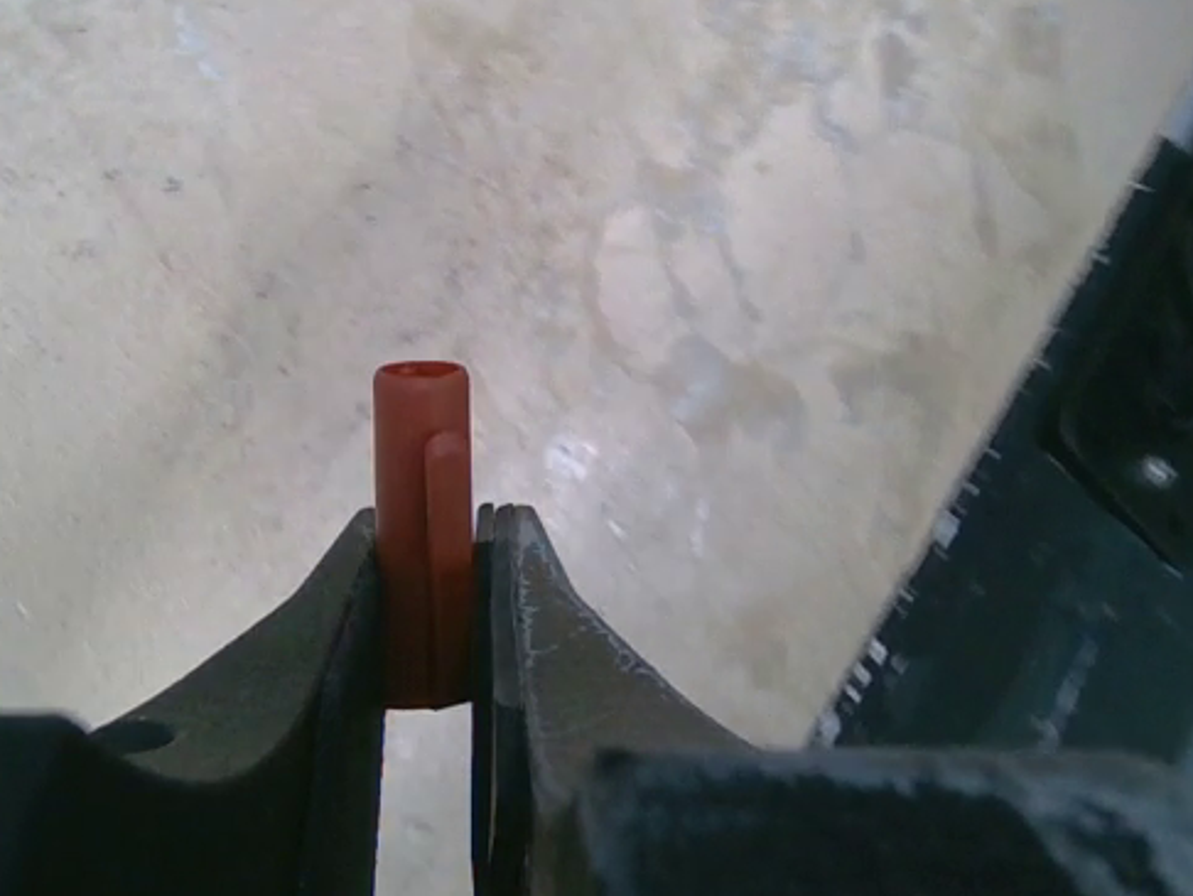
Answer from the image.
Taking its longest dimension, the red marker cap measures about 4 cm.
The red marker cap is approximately 1 cm in width.
